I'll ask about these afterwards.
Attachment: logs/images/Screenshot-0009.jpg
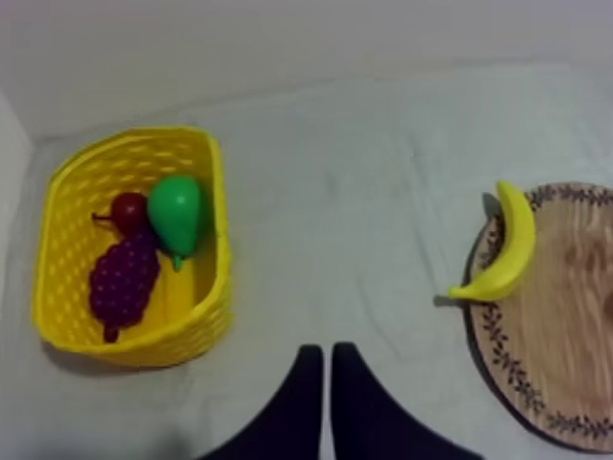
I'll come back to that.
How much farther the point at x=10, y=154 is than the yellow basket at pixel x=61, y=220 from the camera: 11.5 centimetres.
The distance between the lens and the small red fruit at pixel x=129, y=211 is 49.7 centimetres.
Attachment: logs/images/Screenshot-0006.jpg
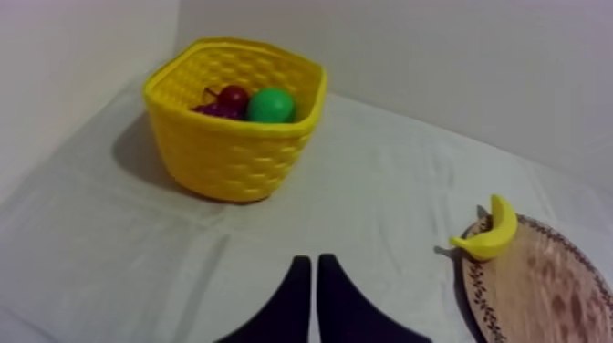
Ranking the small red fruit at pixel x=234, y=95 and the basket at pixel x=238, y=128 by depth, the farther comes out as the small red fruit.
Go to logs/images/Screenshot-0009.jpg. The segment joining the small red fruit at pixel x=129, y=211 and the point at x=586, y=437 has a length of 53.1 centimetres.
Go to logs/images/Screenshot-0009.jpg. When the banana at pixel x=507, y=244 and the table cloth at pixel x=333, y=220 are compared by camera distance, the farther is the table cloth.
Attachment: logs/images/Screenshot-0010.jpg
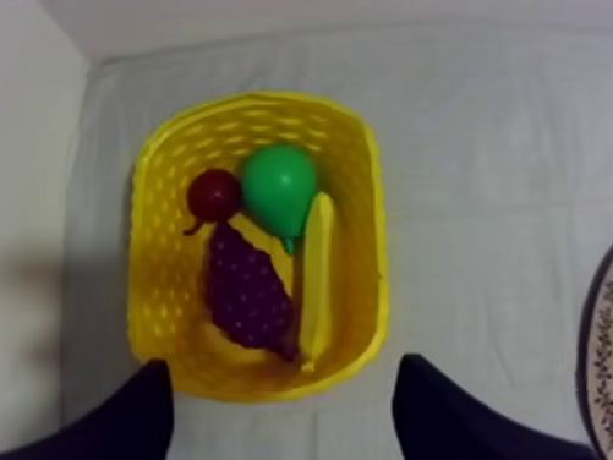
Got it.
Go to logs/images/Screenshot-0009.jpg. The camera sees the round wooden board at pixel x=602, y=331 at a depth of 43.3 centimetres.
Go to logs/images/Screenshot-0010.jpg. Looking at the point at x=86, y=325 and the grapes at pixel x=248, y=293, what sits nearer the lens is the grapes at pixel x=248, y=293.
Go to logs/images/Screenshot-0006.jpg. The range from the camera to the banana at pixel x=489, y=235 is 39.5 centimetres.
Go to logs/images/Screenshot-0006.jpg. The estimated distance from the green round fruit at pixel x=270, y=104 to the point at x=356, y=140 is 17.6 centimetres.
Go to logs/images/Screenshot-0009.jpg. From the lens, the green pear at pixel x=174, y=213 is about 47.7 centimetres away.
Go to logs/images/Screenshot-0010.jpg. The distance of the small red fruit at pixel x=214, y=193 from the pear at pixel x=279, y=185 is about 6.3 centimetres.
